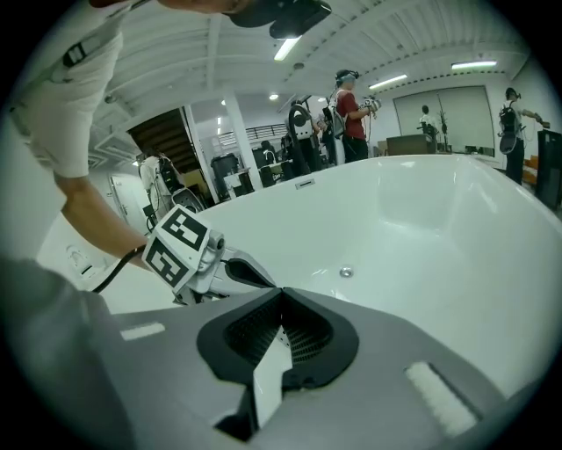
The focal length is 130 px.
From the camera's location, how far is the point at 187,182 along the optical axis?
2077 mm

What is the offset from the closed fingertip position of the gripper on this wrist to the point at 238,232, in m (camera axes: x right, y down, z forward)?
(-0.159, -0.011, 0.369)

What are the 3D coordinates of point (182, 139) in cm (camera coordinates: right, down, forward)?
(-254.2, -206.2, 253.8)

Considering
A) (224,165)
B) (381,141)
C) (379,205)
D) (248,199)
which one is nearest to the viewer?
(248,199)

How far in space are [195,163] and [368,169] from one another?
4.394 metres

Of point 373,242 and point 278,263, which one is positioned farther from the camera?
point 373,242

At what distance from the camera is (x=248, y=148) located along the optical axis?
7.954 ft

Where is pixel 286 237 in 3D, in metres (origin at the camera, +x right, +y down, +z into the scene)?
(0.016, 0.070, 0.553)

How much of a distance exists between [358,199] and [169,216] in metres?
0.834

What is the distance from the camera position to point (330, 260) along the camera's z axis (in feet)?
2.094

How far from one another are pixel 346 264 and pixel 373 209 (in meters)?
0.453

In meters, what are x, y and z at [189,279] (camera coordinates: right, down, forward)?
(-0.102, 0.063, 0.120)

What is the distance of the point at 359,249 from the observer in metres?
0.652

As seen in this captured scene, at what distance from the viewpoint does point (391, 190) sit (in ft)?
2.353

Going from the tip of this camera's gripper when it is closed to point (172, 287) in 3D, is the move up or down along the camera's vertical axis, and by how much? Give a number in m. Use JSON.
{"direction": "down", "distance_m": 0.026}

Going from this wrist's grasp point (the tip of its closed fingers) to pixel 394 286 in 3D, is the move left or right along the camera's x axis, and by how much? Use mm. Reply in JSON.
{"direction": "right", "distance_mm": 450}

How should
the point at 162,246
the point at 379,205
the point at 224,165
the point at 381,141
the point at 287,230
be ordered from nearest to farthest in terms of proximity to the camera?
the point at 162,246 < the point at 287,230 < the point at 379,205 < the point at 224,165 < the point at 381,141

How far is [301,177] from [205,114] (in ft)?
18.261

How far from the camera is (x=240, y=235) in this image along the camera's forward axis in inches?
18.86

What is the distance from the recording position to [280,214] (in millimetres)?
532

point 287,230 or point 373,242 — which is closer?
point 287,230

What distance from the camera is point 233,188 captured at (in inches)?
81.91

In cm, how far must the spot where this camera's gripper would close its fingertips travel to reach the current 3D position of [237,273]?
12.6

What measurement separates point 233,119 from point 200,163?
1080mm

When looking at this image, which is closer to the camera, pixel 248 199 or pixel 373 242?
pixel 248 199

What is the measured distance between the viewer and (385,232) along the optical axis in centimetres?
68.8

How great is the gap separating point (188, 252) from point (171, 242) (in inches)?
0.85
